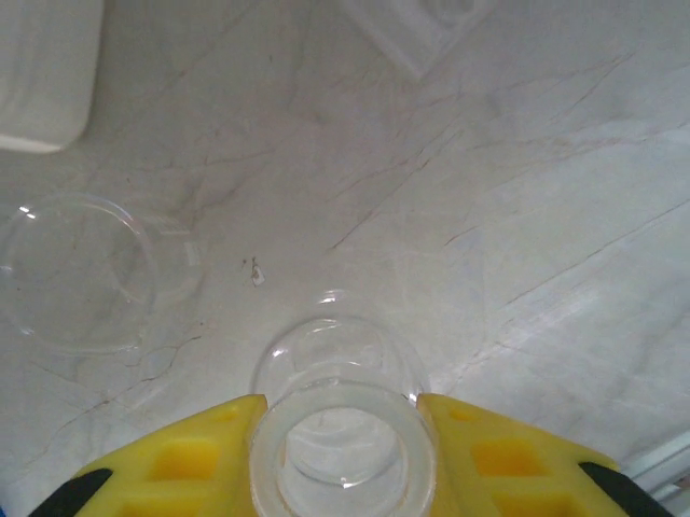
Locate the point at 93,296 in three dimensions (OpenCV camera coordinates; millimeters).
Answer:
(-108, 16, 185)

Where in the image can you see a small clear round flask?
(340, 350)

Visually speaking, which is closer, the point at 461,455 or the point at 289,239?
the point at 461,455

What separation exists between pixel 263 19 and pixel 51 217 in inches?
4.93

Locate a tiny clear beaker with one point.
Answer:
[70,275]

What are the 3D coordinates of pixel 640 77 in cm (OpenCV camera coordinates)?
(13.3, -8.1, 18.5)

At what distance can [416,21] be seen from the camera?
18.1cm

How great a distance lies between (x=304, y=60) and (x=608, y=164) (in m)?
0.142

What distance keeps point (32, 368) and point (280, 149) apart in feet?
0.481

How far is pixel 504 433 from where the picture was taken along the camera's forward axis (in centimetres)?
7.0

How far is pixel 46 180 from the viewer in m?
0.181

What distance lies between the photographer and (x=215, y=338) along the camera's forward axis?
0.187 m

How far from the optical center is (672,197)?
18.8 cm

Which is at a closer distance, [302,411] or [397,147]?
[302,411]

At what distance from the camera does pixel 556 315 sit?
190 mm

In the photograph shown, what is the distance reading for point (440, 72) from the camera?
183 mm

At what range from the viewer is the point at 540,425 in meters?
0.193

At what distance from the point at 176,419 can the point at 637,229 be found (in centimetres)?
22.4
